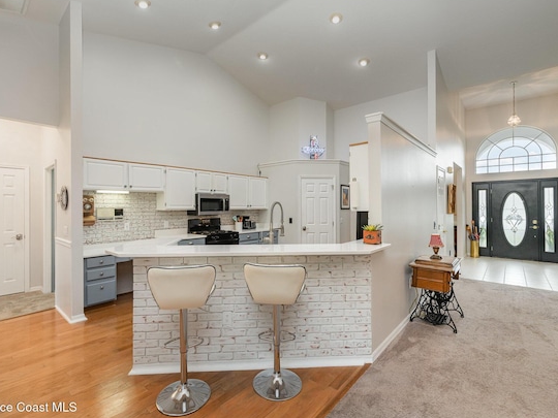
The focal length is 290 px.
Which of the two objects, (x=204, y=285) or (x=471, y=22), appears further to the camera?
(x=471, y=22)

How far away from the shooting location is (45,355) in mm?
2678

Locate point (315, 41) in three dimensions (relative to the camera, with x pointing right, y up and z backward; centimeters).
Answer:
(61, 285, -492)

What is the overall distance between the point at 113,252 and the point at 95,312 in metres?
2.08

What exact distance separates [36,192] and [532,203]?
1086 centimetres

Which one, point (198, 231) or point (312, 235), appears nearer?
point (198, 231)

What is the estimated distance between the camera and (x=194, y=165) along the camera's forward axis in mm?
5478

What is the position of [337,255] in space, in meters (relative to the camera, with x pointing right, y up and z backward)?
(0.50, -0.40, -2.55)

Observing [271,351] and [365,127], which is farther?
[365,127]

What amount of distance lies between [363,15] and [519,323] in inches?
181

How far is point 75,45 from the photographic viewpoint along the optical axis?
3442mm

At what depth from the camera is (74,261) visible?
3479 mm

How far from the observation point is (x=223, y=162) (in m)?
6.01

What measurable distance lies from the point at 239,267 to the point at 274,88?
16.7 feet

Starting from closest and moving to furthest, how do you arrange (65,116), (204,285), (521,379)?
(204,285) → (521,379) → (65,116)

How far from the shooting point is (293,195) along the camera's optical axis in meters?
6.33

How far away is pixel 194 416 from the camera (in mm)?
1923

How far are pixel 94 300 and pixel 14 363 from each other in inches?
47.6

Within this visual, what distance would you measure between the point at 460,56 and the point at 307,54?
8.38 feet

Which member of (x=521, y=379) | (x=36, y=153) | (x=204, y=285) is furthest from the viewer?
(x=36, y=153)

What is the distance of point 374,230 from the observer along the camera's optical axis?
2770mm

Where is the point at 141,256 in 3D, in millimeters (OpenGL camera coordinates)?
(-1097, -376, -2246)

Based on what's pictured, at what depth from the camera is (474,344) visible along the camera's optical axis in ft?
10.2
